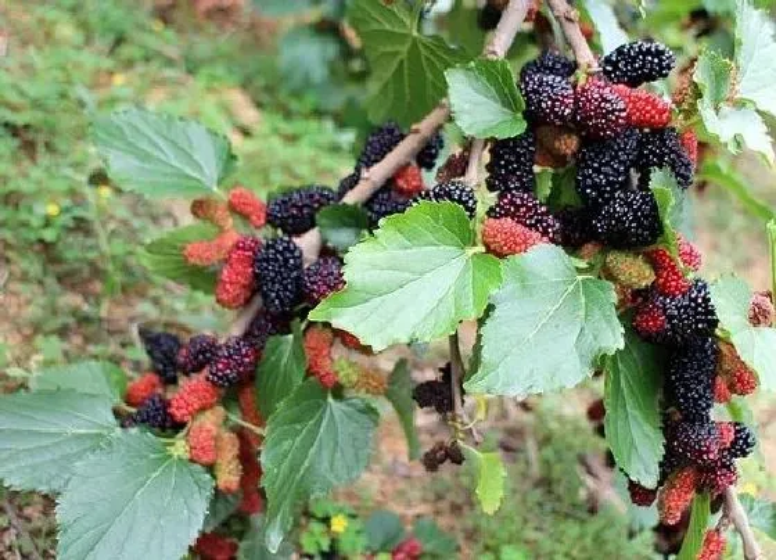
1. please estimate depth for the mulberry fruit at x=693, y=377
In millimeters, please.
488 mm.
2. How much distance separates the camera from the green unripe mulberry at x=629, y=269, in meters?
0.485 m.
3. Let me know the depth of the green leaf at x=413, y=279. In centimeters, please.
46.0 cm.
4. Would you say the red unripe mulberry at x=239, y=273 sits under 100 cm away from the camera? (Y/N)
Y.
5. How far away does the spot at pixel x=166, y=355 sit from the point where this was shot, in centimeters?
57.7 cm.
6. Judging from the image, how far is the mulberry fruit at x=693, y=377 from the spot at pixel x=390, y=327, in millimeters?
101 mm.
